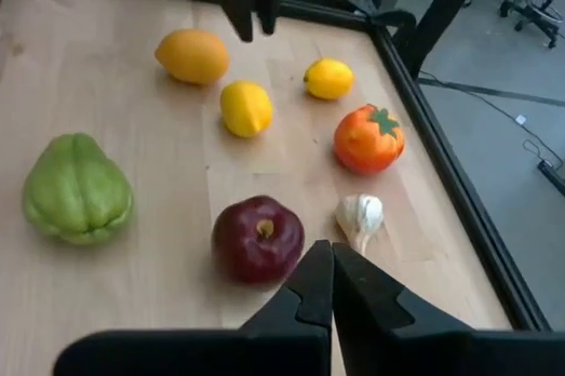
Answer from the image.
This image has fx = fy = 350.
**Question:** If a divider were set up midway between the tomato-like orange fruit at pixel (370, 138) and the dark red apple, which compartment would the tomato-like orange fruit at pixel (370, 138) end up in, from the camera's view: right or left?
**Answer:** right

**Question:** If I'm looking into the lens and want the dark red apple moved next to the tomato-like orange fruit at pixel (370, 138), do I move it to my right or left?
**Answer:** left

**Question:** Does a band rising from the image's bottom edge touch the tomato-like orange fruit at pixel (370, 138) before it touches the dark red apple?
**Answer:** no

